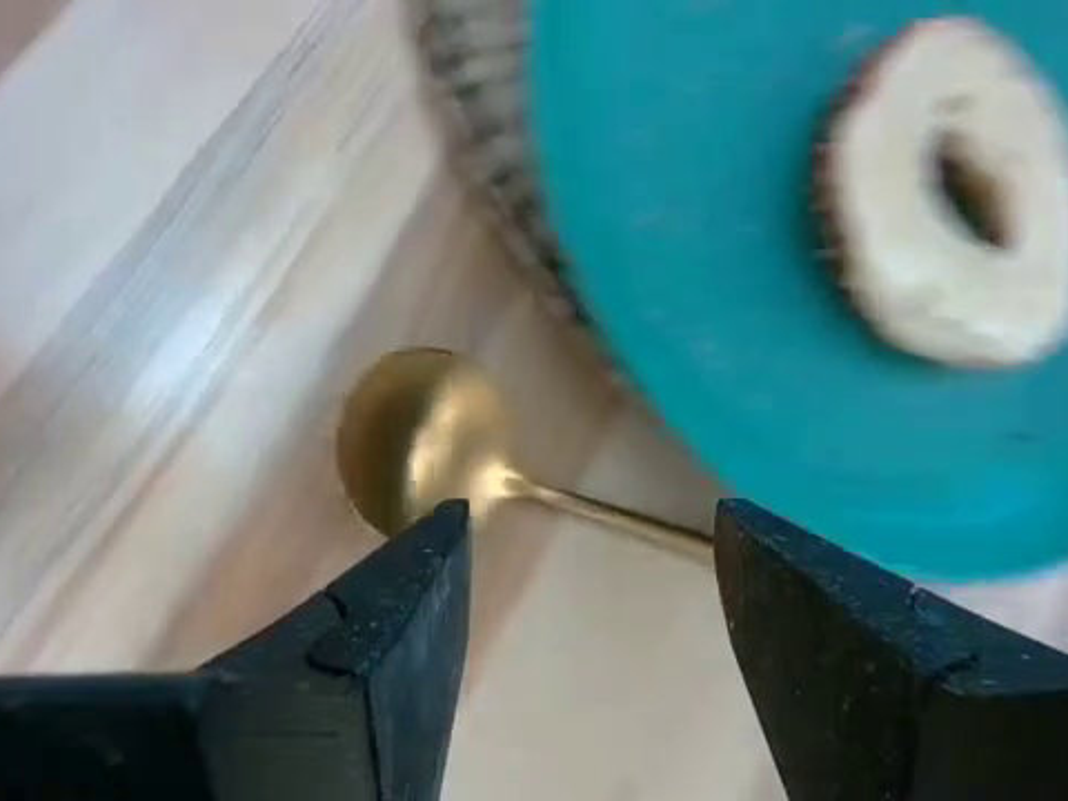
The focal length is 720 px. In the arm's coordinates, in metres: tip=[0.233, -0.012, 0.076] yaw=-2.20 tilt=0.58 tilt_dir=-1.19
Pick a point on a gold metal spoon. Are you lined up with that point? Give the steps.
Gold metal spoon: pixel (423, 441)
Going straight down, the gripper lands at: (466, 522)
Error right in the picture ≈ -0.016 m
Error up in the picture ≈ 0.018 m
Picture right, in the arm's axes = (cos(yaw), sin(yaw)) = (cos(-2.20), sin(-2.20)) = (-0.589, -0.808)
Picture up, in the arm's axes = (-sin(yaw), cos(yaw)) = (0.808, -0.589)
Move = error right * picture right + error up * picture up = -0.016 * (-0.589, -0.808) + 0.018 * (0.808, -0.589) = (0.024, 0.002) m
New position = tip + move = (0.233, -0.012) + (0.024, 0.002) = (0.257, -0.010) m
Distance to move = sqrt(0.024^2 + 0.002^2) = 0.024 m
Lined up (within 0.02 m)? 0.024 >= 0.02, so no
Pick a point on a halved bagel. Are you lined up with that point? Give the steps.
Halved bagel: pixel (953, 190)
Going straight down, the gripper lands at: (466, 522)
Error right in the picture ≈ 0.137 m
Error up in the picture ≈ 0.094 m
Picture right, in the arm's axes = (cos(yaw), sin(yaw)) = (cos(-2.20), sin(-2.20)) = (-0.589, -0.808)
Picture up, in the arm's axes = (-sin(yaw), cos(yaw)) = (0.808, -0.589)
Move = error right * picture right + error up * picture up = 0.137 * (-0.589, -0.808) + 0.094 * (0.808, -0.589) = (-0.005, -0.166) m
New position = tip + move = (0.233, -0.012) + (-0.005, -0.166) = (0.228, -0.178) m
Distance to move = sqrt((-0.005)^2 + (-0.166)^2) = 0.166 m
Lined up (within 0.02 m)? 0.166 >= 0.02, so no
